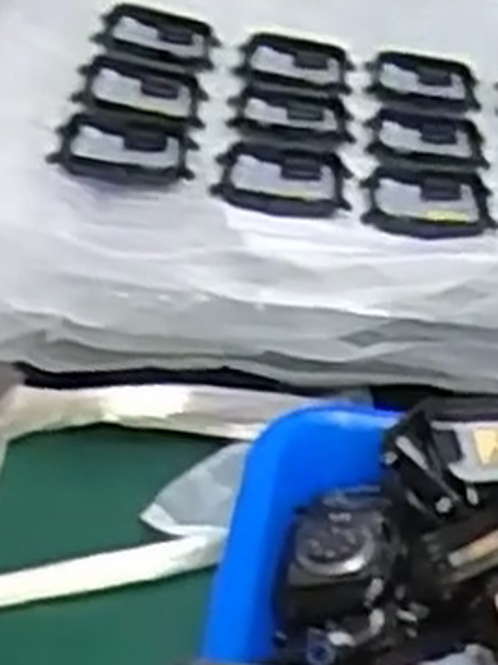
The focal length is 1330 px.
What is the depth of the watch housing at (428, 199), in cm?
50.0
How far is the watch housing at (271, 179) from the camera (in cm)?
49.1
